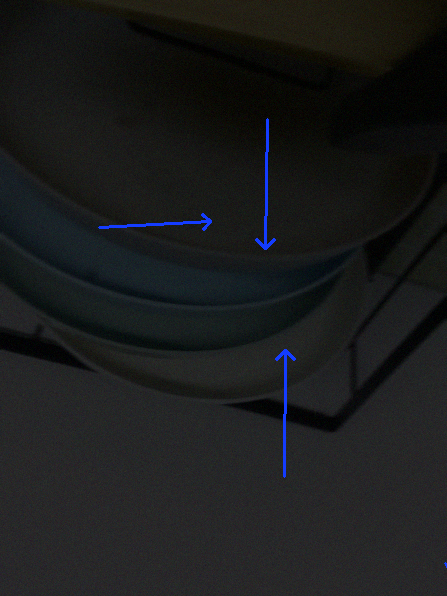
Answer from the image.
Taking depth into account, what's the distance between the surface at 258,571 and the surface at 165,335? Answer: 7.5 inches
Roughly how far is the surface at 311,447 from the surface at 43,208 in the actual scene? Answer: 10.5 inches
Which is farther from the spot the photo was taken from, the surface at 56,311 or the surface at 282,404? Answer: The surface at 282,404
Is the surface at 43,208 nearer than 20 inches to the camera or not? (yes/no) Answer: Yes
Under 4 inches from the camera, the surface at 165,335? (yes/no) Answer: No
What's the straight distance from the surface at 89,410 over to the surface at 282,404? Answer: 5.2 inches
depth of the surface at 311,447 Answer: 15.2 inches
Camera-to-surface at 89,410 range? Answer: 14.3 inches
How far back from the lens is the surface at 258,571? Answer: 12.9 inches
